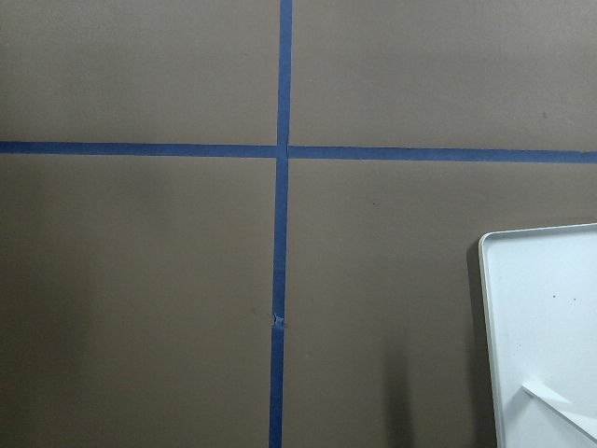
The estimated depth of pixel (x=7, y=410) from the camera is 13.5 inches.
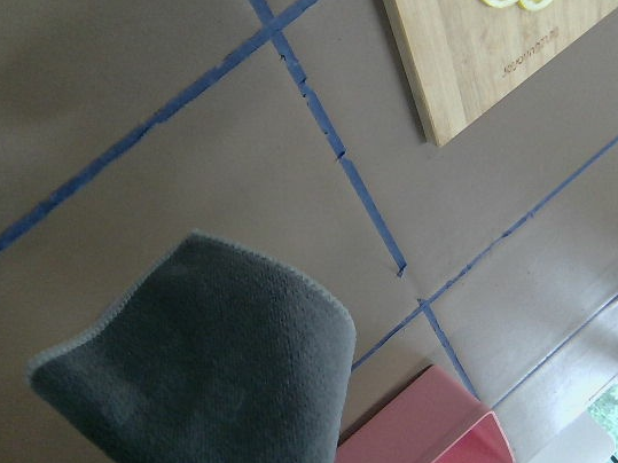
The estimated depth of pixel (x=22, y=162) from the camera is 13.1 inches.
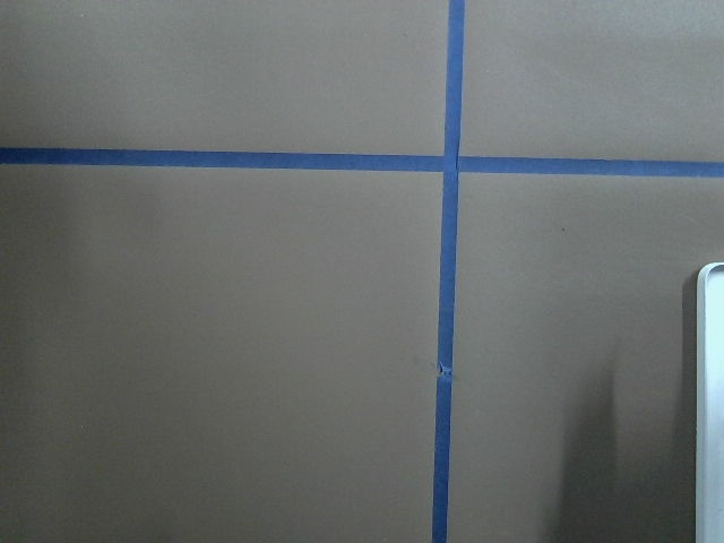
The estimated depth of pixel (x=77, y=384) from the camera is 13.3 inches.
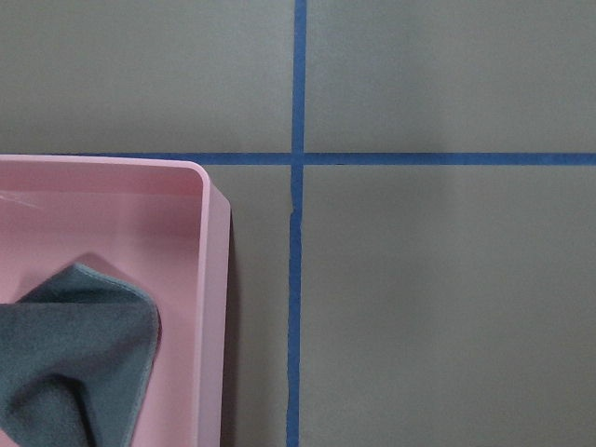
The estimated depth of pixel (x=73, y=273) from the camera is 13.6 inches.
